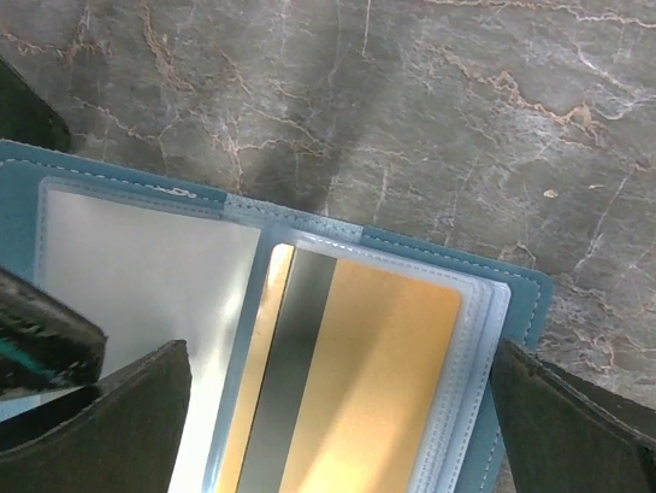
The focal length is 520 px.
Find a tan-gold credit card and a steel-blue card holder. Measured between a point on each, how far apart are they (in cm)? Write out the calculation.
Tan-gold credit card: pixel (353, 328), depth ≈ 14.5 cm
Steel-blue card holder: pixel (16, 165), depth ≈ 11.6 cm
Difference across the image ≈ 8.5 cm
Depth difference = 14.5 − 11.6 = 2.9 cm
Total distance = √(difference across the image² + depth difference²) = √(8.5² + 2.9²) = 9.0 cm
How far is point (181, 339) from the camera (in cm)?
14.1
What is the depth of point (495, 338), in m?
0.147
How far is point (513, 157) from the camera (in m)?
0.149
